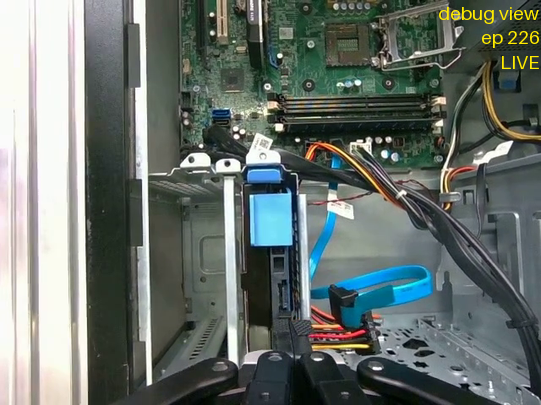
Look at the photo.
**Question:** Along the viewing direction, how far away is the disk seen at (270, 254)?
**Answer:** 172 millimetres

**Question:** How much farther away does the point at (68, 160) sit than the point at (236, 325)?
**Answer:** 161 millimetres

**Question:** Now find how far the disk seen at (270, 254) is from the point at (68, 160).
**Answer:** 265 millimetres

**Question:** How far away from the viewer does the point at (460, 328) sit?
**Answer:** 297 millimetres

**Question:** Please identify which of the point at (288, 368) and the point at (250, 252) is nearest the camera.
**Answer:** The point at (288, 368)

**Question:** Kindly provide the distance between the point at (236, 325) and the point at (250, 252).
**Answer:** 37 millimetres

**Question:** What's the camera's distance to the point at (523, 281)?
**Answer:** 216 millimetres

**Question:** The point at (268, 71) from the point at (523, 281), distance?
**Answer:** 262 millimetres

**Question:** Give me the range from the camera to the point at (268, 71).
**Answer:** 314 millimetres

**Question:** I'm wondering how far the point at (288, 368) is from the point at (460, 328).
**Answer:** 258 millimetres

